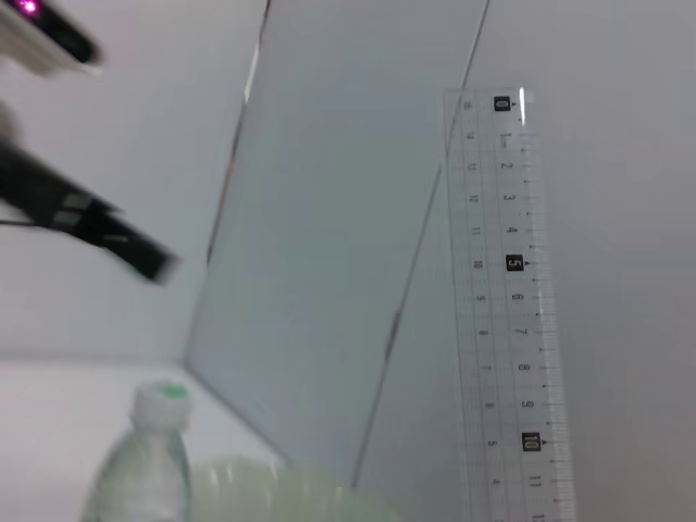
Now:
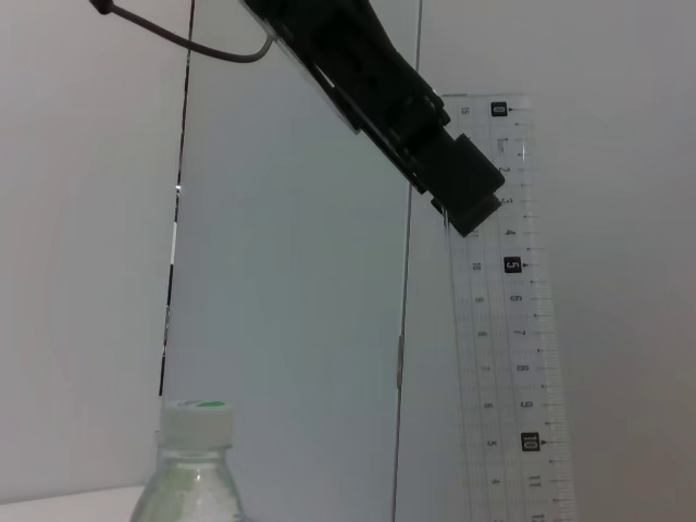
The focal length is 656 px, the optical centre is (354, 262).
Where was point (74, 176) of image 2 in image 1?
[146, 88]
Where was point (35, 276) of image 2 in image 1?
[100, 176]
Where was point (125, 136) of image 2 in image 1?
[198, 54]
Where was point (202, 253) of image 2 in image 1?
[251, 180]
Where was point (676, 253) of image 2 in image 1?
[641, 317]
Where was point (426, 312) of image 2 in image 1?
[422, 298]
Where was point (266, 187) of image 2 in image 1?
[314, 135]
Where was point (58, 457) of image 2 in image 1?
[102, 333]
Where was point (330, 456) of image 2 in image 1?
[320, 394]
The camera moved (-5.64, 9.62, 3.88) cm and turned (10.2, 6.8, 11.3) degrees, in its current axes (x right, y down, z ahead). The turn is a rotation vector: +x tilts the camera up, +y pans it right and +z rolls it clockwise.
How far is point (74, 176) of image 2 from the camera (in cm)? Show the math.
In image 1: (146, 88)
Lens distortion: small
Without the rotation = (146, 88) rotated by (-10.2, -6.8, -11.3) degrees = (44, 255)
Disparity in y = 255 - 176 = 79 px
Pixels from centre = 255 - 262 = -7 px
Depth = (focal length * move down - pixels from centre * move ahead) / disparity = (656 * 9.62 - (-7) * 3.88) / 79 = (6310.72 - (-27.16)) / 79 = 6337.88 / 79 = 80.2 cm
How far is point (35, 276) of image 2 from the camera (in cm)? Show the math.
In image 1: (100, 176)
Lens distortion: small
Without the rotation = (100, 176) rotated by (-10.2, -6.8, -11.3) degrees = (5, 353)
Disparity in y = 353 - 276 = 77 px
Pixels from centre = 353 - 262 = 91 px
Depth = (focal length * move down - pixels from centre * move ahead) / disparity = (656 * 9.62 - 91 * 3.88) / 77 = (6310.72 - 353.08) / 77 = 5957.64 / 77 = 77.4 cm
